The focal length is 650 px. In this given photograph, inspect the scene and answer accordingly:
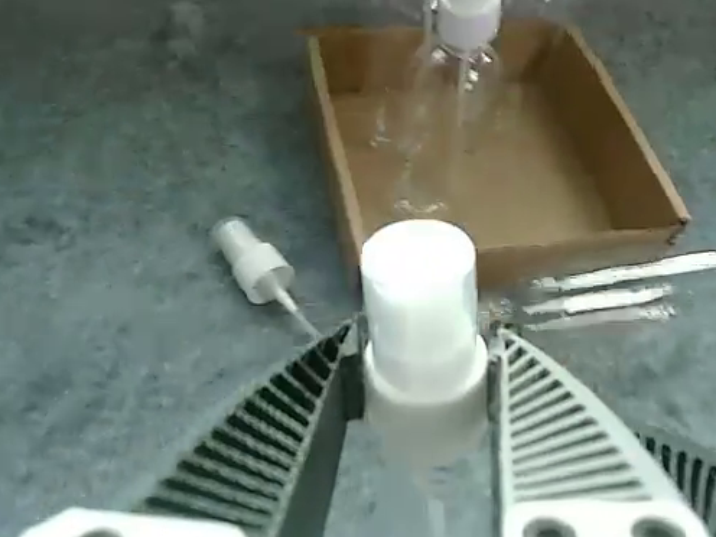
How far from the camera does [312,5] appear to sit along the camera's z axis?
1.373 ft

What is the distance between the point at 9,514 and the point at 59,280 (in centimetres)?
9.8

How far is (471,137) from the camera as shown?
35.8 centimetres

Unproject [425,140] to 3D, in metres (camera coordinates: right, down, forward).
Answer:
(0.037, -0.070, 0.355)

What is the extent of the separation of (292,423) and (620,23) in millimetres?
420

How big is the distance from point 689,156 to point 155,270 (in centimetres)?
29.3

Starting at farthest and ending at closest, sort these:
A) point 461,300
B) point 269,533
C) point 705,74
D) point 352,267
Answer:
point 705,74, point 352,267, point 461,300, point 269,533

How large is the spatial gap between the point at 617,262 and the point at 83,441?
234 mm

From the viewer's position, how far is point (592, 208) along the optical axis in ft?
1.09

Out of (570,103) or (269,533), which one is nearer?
(269,533)

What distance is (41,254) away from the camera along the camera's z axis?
11.82 inches

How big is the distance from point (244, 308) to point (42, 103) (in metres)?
0.17

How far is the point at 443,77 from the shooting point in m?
0.26

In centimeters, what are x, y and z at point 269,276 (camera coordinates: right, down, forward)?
(-3.8, 0.3, 27.9)

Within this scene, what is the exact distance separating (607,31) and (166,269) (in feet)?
1.06

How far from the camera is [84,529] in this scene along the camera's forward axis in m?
0.08

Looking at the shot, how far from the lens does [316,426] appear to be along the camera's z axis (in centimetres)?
10.5

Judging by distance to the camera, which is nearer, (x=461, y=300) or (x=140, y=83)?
(x=461, y=300)

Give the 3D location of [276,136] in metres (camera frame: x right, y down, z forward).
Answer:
(-0.044, -0.071, 0.350)

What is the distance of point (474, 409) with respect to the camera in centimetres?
12.5

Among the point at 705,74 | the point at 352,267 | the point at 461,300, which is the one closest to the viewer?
the point at 461,300

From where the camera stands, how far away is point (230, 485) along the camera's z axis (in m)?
0.09

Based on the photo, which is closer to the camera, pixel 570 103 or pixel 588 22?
pixel 570 103
